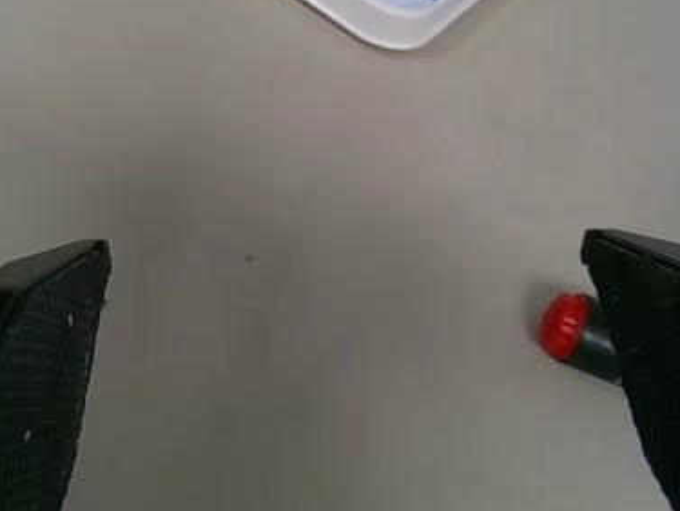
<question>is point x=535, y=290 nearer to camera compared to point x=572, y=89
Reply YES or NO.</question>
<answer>YES</answer>
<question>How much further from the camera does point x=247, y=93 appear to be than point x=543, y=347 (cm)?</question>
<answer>That's about 4.2 cm.</answer>
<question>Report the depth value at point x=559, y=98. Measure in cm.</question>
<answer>I'd estimate 24.9 cm.</answer>
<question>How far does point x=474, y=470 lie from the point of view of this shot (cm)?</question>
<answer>Point x=474, y=470 sits about 15.5 cm away.</answer>
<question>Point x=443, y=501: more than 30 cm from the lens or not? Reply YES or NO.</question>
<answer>NO</answer>
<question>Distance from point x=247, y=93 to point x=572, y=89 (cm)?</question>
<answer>Straight line: 11.4 cm.</answer>
